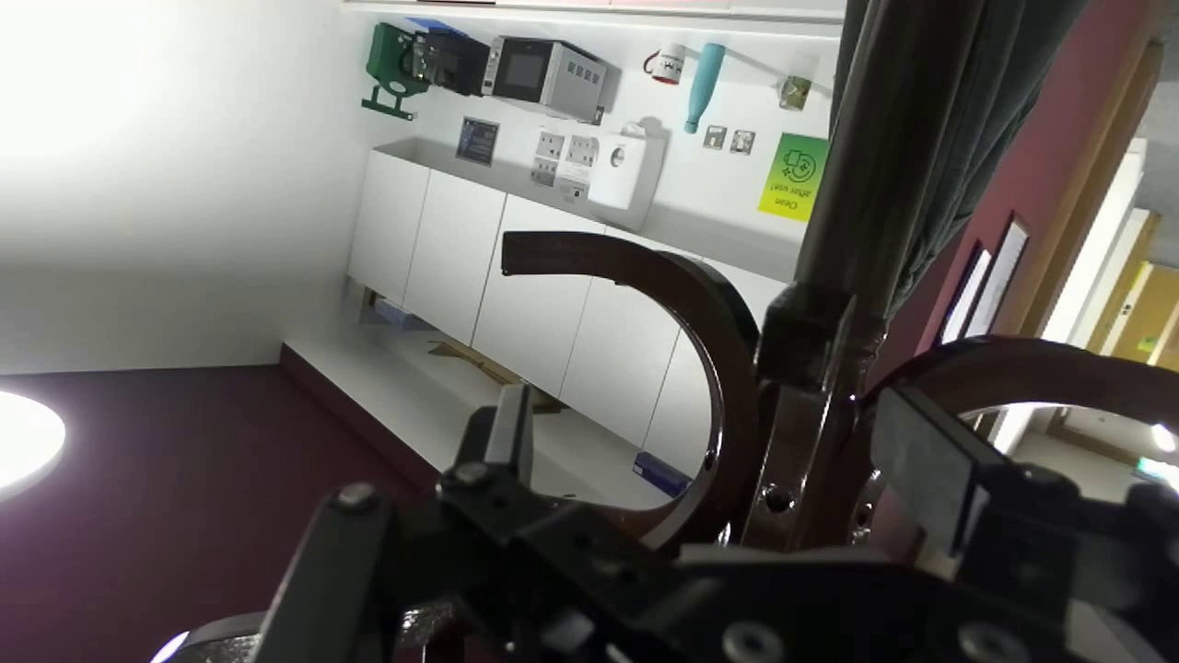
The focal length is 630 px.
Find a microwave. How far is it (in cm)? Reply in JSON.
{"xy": [546, 76], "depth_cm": 250.2}
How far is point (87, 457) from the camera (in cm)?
232.2
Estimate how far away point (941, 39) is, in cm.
23.4
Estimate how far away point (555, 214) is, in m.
2.61
